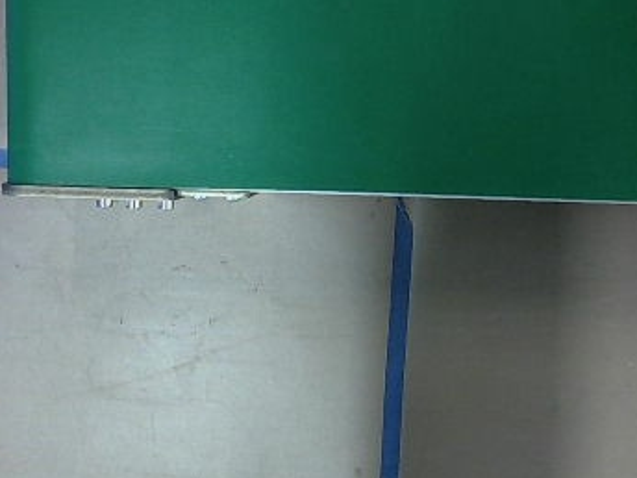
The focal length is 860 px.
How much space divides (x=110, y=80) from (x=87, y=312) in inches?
5.62

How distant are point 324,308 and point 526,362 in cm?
11.3

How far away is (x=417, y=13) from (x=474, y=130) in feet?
0.190

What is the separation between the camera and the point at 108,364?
0.474 meters

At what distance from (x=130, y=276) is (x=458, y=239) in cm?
17.8

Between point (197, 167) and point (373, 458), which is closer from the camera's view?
point (197, 167)

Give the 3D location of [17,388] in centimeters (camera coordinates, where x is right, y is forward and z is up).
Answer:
(-16.6, 47.7, -8.2)

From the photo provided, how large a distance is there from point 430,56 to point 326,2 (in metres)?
0.052

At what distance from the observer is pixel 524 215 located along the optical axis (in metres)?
0.455

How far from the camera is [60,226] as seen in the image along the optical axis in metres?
0.466

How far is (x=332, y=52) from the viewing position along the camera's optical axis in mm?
382

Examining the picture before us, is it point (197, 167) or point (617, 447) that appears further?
point (617, 447)

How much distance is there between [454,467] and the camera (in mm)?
472

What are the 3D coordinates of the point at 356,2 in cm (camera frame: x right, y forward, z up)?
(1.7, 38.0, 10.5)

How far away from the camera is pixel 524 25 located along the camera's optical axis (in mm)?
378

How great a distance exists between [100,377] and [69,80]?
0.171m

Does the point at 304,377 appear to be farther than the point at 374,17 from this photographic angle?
Yes

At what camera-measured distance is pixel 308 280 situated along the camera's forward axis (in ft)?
1.521

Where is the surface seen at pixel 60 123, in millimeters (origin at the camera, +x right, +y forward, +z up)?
(-117, 390, 52)

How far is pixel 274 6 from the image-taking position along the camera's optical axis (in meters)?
0.381

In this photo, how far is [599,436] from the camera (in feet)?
1.532
